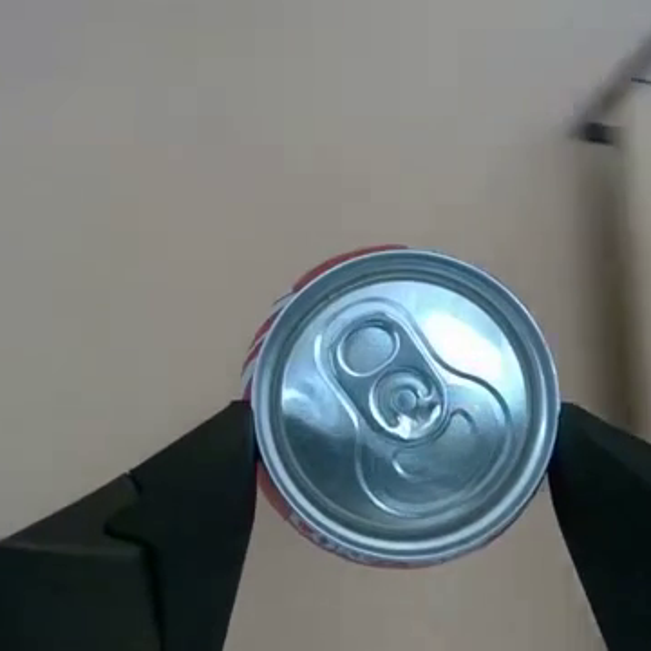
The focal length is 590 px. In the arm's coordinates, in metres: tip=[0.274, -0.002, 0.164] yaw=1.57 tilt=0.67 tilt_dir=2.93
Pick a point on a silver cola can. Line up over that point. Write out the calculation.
Silver cola can: at (400, 382)
Going straight down, the gripper lands at: (405, 427)
Error right in the picture ≈ -0.004 m
Error up in the picture ≈ 0.006 m
Picture right, in the arm's axes = (cos(yaw), sin(yaw)) = (cos(1.57), sin(1.57)) = (0.001, 1.000)
Picture up, in the arm's axes = (-sin(yaw), cos(yaw)) = (-1.000, 0.001)
Move = error right · picture right + error up · picture up = -0.004 · (0.001, 1.000) + 0.006 · (-1.000, 0.001) = (-0.006, -0.004) m
Target = tip + move = (0.274, -0.002) + (-0.006, -0.004) = (0.268, -0.006) m
Length of the move = √((-0.006)² + (-0.004)²) = 0.007 m
Lined up before the move (within 0.02 m)? 0.007 < 0.02, so yes
